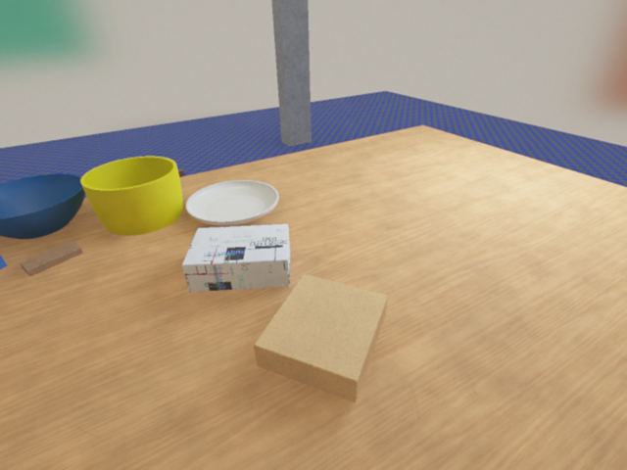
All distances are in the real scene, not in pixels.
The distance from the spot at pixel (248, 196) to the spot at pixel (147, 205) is 195 millimeters.
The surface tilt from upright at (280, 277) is 0 degrees.
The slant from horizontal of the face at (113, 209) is 87 degrees.
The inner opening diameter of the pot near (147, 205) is 139 millimeters.
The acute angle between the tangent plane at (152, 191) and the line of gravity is 1 degree.
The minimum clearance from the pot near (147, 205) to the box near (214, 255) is 112 millimeters.
